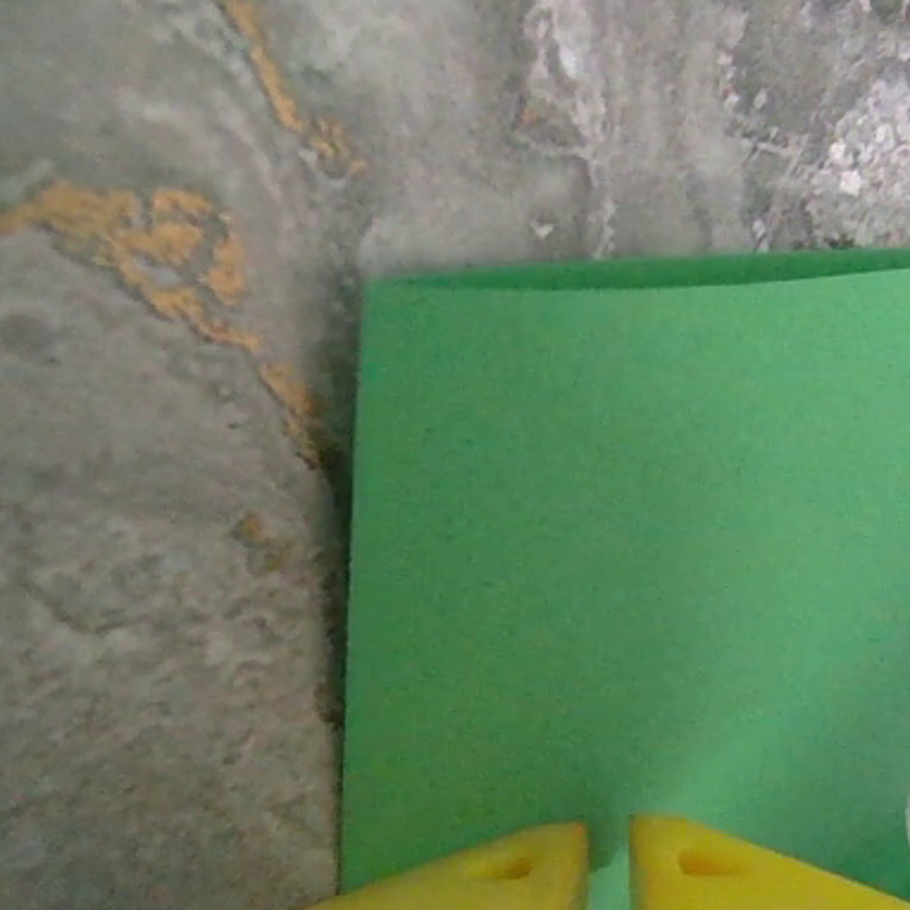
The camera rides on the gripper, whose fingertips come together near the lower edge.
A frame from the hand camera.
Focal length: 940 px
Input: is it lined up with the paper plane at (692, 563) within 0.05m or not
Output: yes
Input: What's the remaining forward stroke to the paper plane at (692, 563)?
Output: approx. 0.007m
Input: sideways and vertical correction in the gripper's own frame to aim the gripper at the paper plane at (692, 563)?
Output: 0.009m to the right; 0.030m up
